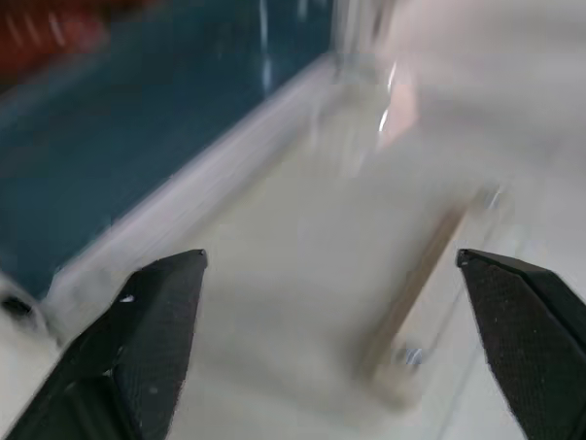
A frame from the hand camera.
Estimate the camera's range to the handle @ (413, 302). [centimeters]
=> 17.8 centimeters.
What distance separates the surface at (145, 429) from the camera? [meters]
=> 0.064 meters.
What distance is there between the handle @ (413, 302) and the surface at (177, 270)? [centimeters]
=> 12.8 centimeters.
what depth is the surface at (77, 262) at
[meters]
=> 0.182 meters.
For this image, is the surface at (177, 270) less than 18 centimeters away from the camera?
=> Yes.
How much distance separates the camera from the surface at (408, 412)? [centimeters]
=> 15.0 centimeters.
